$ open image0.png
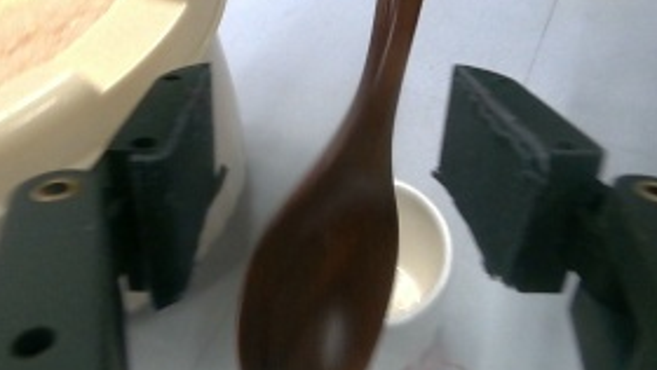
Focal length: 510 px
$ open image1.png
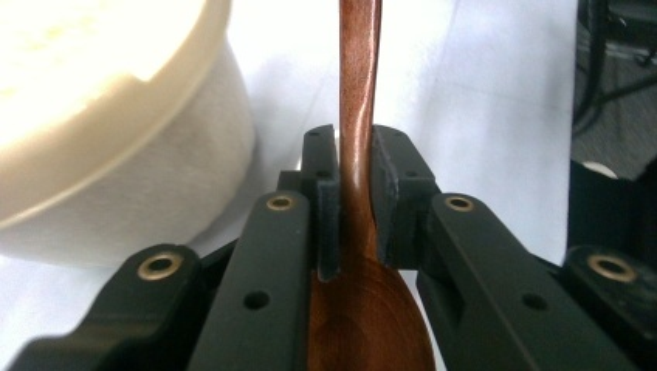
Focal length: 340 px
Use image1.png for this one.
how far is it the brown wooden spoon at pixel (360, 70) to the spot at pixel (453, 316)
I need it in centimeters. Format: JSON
{"answer_cm": 7.1}
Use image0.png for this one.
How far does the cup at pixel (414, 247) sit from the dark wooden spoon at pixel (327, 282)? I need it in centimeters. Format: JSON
{"answer_cm": 11.2}
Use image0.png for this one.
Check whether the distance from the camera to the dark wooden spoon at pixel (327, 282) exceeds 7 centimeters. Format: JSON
{"answer": true}
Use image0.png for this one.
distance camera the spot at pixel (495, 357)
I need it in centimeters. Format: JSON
{"answer_cm": 23.0}
